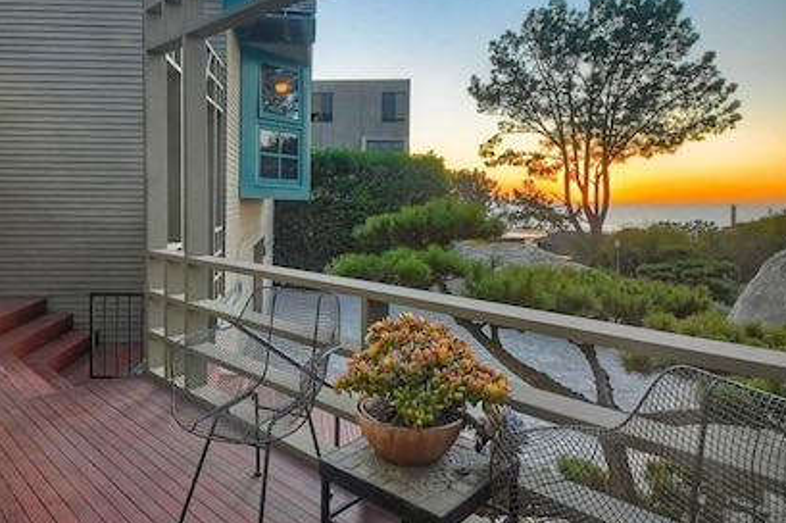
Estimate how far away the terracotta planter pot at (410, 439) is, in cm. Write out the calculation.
Endpoints: (357, 412), (463, 428)
Physical size ≈ 32.6 cm
Size in pixels = √((463 - 357)² + (428 - 412)²) = 107 px
Focal length ≈ 570 px
Distance from the camera = focal length × physical size / size in pixels = 570 × 32.6 / 107 = 173.7 cm
